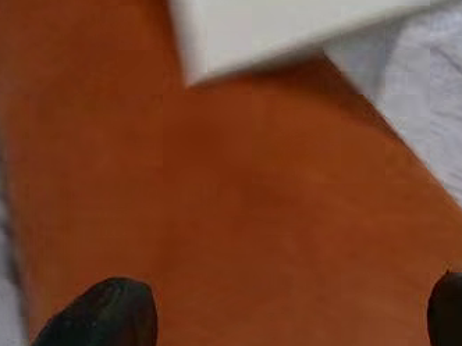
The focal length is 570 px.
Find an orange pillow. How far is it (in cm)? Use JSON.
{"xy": [290, 235], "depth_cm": 21.8}
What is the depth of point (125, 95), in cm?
26.2
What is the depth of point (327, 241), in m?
0.220
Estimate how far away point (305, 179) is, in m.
0.235
